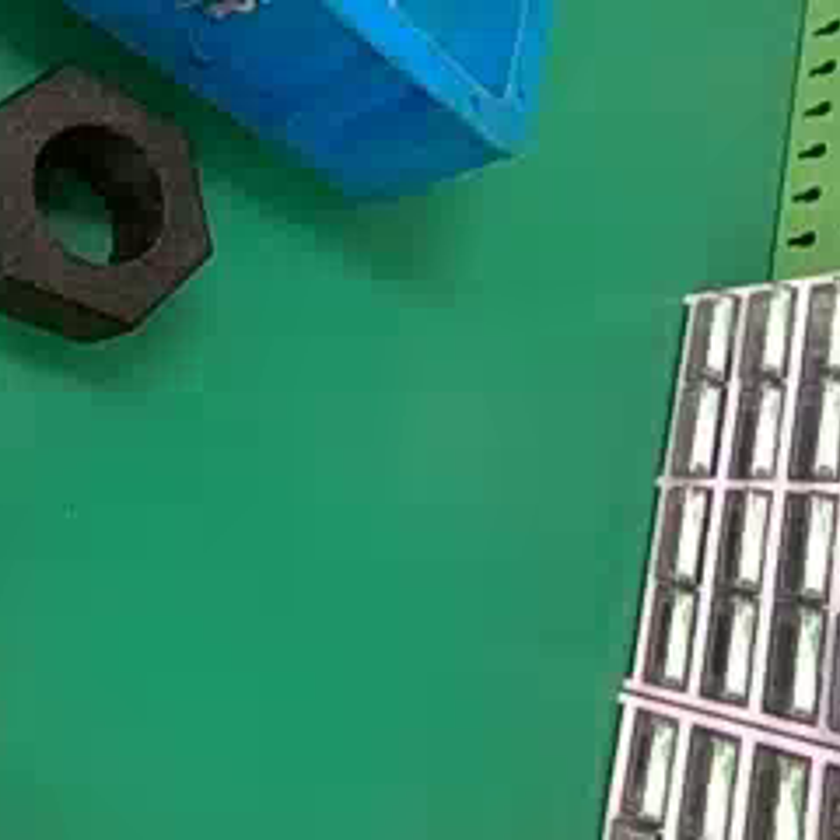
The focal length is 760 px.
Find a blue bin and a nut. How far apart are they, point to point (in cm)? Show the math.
Blue bin: at (386, 85), depth ≈ 31.2 cm
Nut: at (68, 124), depth ≈ 26.4 cm
Gap in the image plane ≈ 12.0 cm
Depth gap = 31.2 - 26.4 = 4.8 cm
Distance = √(gap in the image plane² + depth gap²) = √(12.0² + 4.8²) = 12.9 cm
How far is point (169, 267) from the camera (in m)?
0.287
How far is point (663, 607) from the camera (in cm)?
57.0
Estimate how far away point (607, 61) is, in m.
0.571
